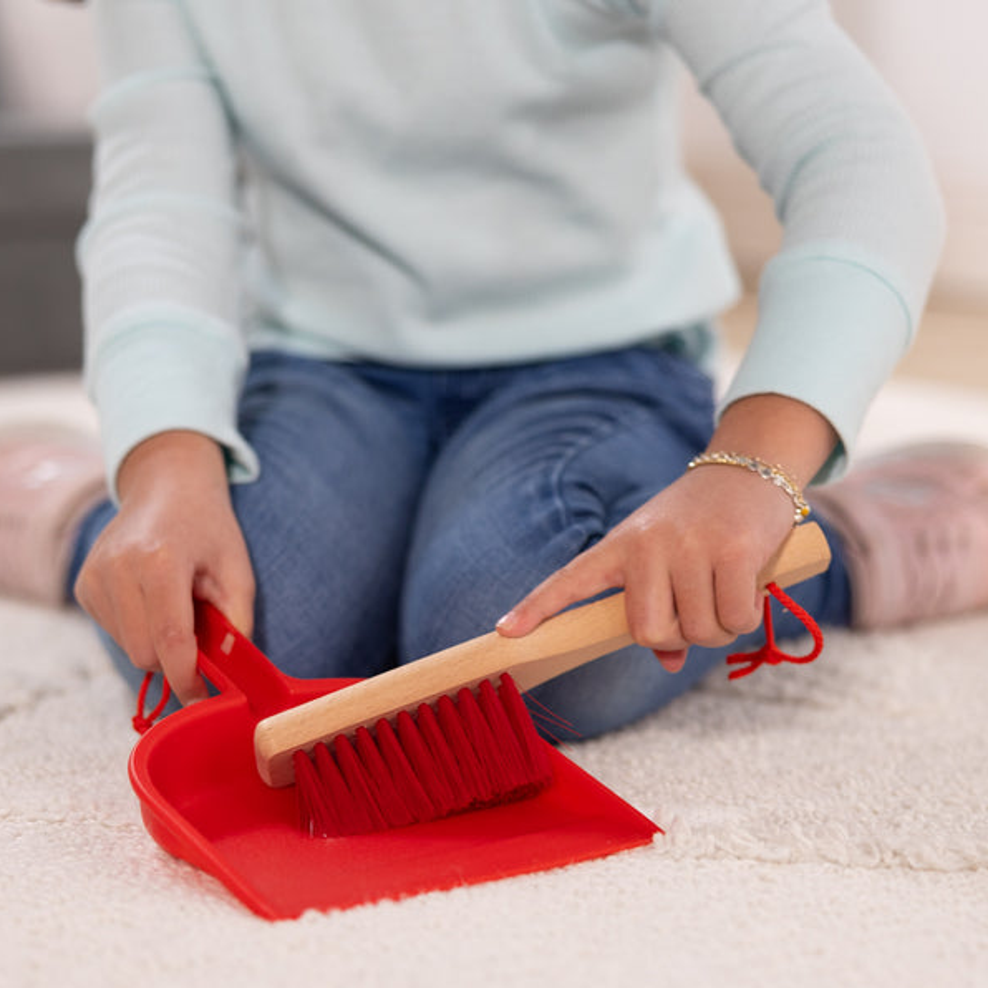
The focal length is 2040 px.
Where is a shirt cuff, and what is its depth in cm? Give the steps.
Position in the image: (824, 340)
Edge pixels: (818, 483), (829, 256)
Size in the image = sqrt((829 - 818)^2 + (483 - 256)^2) = 227 px
Physical size: about 8.4 cm
Distance from the camera = focal length * physical size / size in the image = 2040 * 8.4 / 227 = 75.5 cm
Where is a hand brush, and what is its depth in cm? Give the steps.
Position in the image: (455, 716)
Edge pixels: (266, 781), (828, 547)
Size in the image = sqrt((828 - 266)^2 + (781 - 547)^2) = 609 px
Physical size: about 20.7 cm
Distance from the camera = focal length * physical size / size in the image = 2040 * 20.7 / 609 = 69.3 cm
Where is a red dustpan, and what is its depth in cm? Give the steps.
Position in the image: (339, 869)
Edge pixels: (130, 765), (642, 844)
Size in the image = sqrt((642 - 130)^2 + (844 - 765)^2) = 518 px
Physical size: about 17.7 cm
Distance from the camera = focal length * physical size / size in the image = 2040 * 17.7 / 518 = 69.7 cm
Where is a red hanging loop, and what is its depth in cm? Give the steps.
Position in the image: (771, 644)
Edge pixels: (731, 677), (806, 610)
Size in the image = sqrt((806 - 731)^2 + (677 - 610)^2) = 101 px
Physical size: about 3.7 cm
Distance from the camera = focal length * physical size / size in the image = 2040 * 3.7 / 101 = 74.7 cm
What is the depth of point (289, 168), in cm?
89.5
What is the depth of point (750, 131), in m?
0.803
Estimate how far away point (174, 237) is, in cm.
85.9
